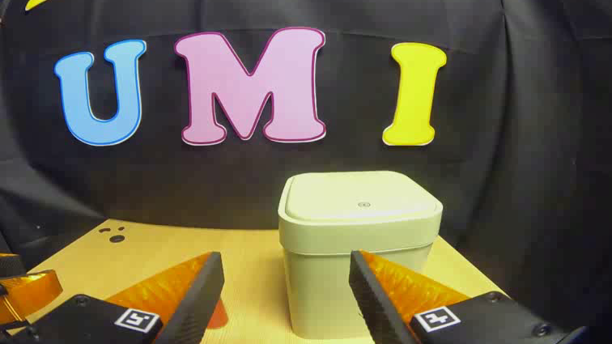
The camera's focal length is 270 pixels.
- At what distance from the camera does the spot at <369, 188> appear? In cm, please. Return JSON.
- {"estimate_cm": 35.8}
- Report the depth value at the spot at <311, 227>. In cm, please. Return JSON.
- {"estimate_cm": 26.8}
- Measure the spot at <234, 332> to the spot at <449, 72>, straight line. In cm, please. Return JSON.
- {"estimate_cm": 82.4}
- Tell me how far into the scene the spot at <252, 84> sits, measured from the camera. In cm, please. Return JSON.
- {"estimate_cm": 54.3}
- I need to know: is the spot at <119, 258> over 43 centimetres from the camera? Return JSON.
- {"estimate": true}
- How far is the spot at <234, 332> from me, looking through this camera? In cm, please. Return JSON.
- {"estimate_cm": 37.8}
